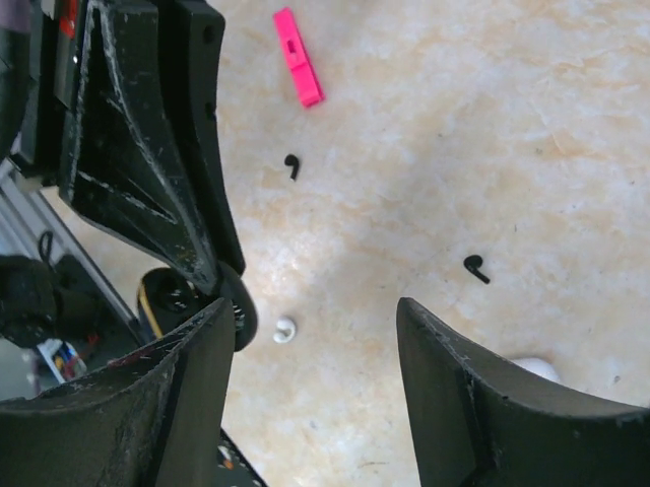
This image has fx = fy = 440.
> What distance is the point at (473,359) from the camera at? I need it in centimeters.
9cm
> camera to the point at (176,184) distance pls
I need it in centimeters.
19cm
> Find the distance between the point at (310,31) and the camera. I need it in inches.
23in
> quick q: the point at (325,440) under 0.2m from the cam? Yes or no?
No
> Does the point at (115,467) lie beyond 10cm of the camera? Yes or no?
No
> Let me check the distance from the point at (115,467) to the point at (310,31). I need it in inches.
23in
